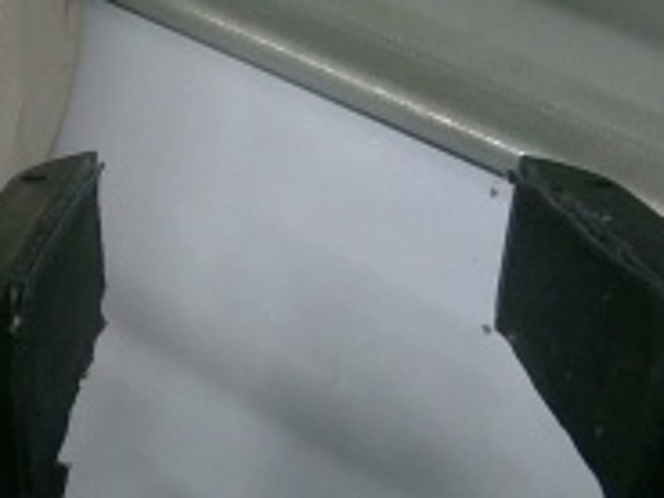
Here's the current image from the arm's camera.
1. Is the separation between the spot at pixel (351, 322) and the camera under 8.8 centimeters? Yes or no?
No
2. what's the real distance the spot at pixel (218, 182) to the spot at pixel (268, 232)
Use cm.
1.9
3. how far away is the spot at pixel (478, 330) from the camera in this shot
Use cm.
18.0
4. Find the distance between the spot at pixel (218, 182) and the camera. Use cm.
19.2
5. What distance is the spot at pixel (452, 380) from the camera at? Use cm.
17.2
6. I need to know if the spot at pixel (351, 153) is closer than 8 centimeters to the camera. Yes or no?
No
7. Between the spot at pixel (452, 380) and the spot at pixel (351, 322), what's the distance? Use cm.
2.4
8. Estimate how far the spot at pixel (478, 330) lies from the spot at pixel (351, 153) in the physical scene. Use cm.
5.6
